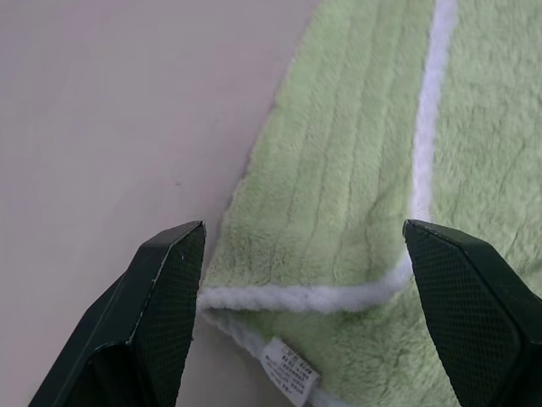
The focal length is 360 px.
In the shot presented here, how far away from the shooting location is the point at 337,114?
0.160 metres

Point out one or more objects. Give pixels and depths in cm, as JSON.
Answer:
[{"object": "small white label", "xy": [290, 369], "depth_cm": 11.7}]

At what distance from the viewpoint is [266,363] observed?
121mm

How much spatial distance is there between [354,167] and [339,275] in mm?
47

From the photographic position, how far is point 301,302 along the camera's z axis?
0.394 feet

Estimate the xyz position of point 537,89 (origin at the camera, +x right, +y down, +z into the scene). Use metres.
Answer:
(0.100, -0.043, 0.131)

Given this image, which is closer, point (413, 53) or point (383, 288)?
point (383, 288)

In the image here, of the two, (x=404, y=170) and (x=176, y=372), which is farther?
(x=404, y=170)

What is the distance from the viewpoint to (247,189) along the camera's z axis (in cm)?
15.9

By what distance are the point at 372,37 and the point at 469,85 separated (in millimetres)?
53

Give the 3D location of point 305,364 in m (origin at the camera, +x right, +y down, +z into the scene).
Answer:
(0.011, 0.053, 0.116)

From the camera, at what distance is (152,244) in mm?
78

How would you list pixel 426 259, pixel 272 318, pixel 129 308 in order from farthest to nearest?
pixel 272 318, pixel 426 259, pixel 129 308

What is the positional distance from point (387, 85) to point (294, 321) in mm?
108

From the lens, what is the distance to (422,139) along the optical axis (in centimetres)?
13.8

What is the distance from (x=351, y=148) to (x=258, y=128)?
49 millimetres

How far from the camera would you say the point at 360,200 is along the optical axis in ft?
0.450

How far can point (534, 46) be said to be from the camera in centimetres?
13.8
